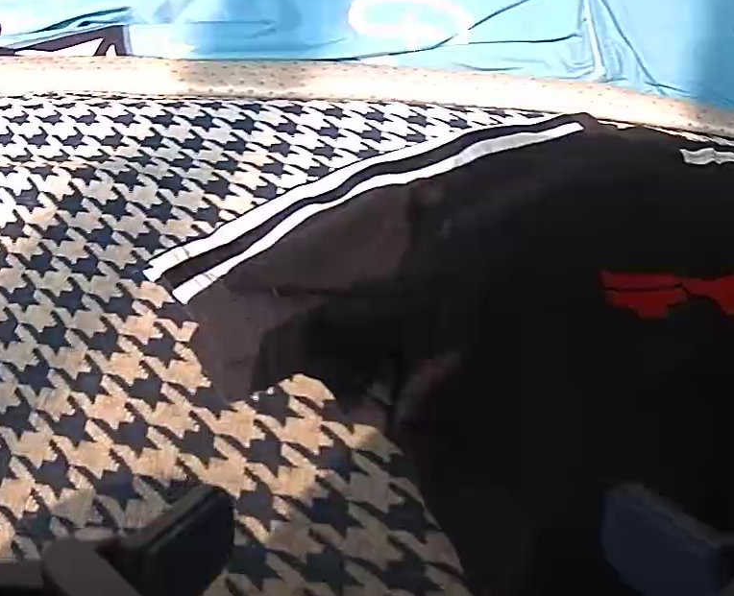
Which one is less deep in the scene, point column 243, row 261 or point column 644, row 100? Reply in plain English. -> Out of point column 243, row 261 and point column 644, row 100, closest to the camera is point column 243, row 261.
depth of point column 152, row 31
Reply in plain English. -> The distance between the lens and point column 152, row 31 is 44.1 centimetres.
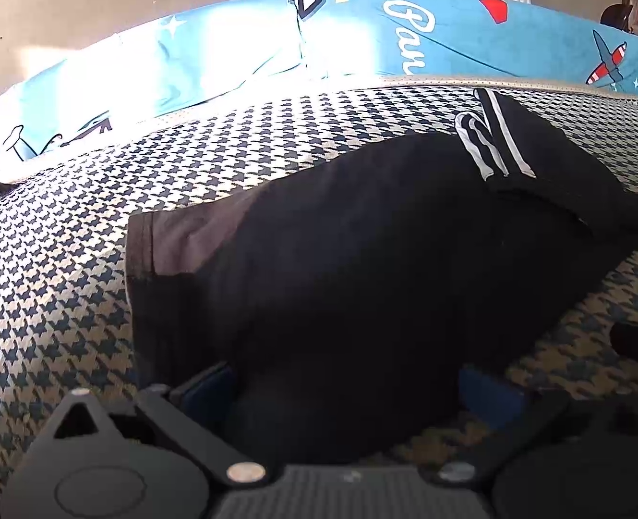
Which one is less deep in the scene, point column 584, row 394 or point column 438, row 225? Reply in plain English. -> Out of point column 584, row 394 and point column 438, row 225, closest to the camera is point column 584, row 394.
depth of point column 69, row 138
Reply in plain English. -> The distance between the lens and point column 69, row 138 is 45.1 centimetres.
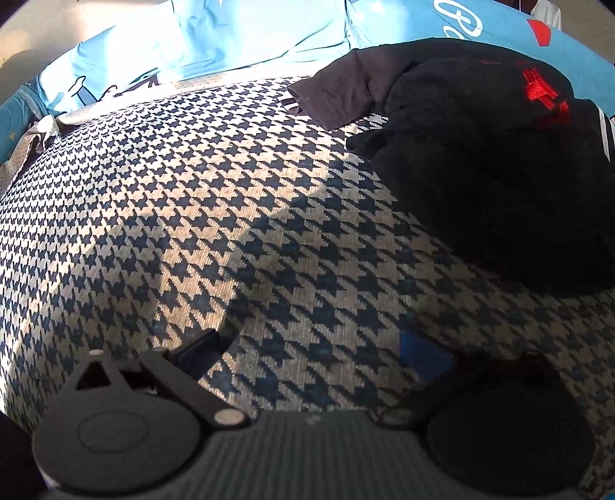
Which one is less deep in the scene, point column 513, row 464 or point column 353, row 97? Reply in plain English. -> Out of point column 513, row 464 and point column 353, row 97, closest to the camera is point column 513, row 464.
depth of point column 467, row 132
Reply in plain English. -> The distance between the lens and point column 467, row 132 is 16.1 centimetres.
